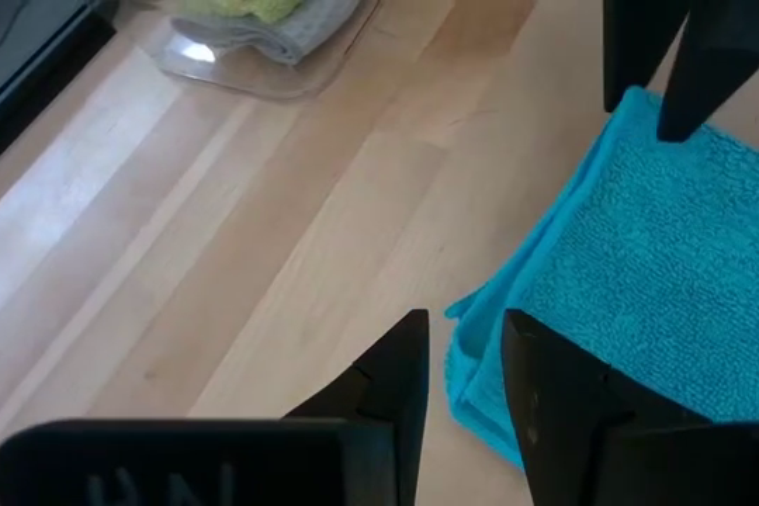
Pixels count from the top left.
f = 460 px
how much further forward from the fingertips to the towel near (690, 262)
I need it in centimeters. -> 7.0 centimeters
In this wrist-cam shot, is the towel near (690, 262) right of the fingers? Write 1 for yes and 0 for no. -> 1
